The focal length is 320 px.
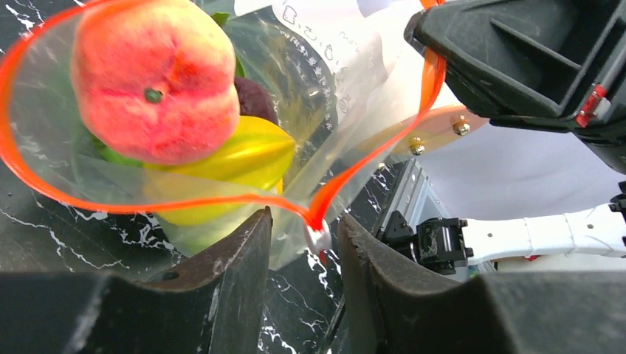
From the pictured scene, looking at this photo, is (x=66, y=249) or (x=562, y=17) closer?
(x=562, y=17)

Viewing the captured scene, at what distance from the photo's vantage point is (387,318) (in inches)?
2.18

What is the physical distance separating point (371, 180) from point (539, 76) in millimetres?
490

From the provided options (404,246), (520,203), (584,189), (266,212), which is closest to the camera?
(266,212)

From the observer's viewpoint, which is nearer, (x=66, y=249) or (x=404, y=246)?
(x=66, y=249)

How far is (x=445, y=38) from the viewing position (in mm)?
143

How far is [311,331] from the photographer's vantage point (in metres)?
0.434

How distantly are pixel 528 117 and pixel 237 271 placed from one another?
0.560ft

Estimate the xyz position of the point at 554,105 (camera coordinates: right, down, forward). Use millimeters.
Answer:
(118, -36, 151)

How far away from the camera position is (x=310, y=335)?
43.0cm

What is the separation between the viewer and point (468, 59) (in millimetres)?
147

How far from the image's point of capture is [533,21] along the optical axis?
15.3 cm

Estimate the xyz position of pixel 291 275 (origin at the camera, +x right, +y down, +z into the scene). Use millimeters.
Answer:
(-22, 132, 441)

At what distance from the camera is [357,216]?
1.901 feet

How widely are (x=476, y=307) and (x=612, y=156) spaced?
25.8 centimetres

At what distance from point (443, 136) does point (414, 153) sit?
5.2 centimetres

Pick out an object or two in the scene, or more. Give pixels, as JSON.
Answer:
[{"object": "red-orange zipper", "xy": [148, 206]}]

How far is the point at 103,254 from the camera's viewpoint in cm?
30.2
